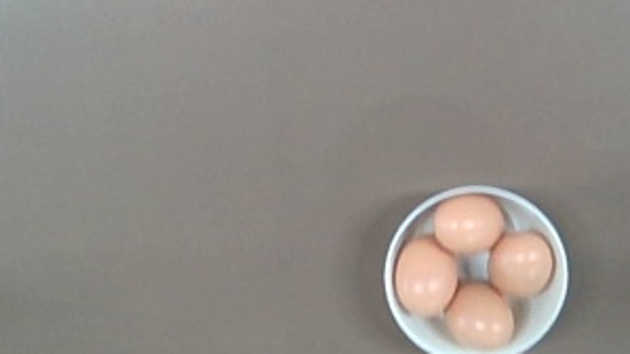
Query: Quick check: is the top egg at pixel (468, 222) too wide for fingers that open to 10 centimetres?
Result: no
Query: For grasp planning: is the width of the smooth orange-brown egg at pixel (426, 266) more than 1.7 centimetres?
Result: yes
Query: With the gripper camera fixed, should the smooth orange-brown egg at pixel (426, 266) be shifted right or left to centre it horizontally?
Result: left
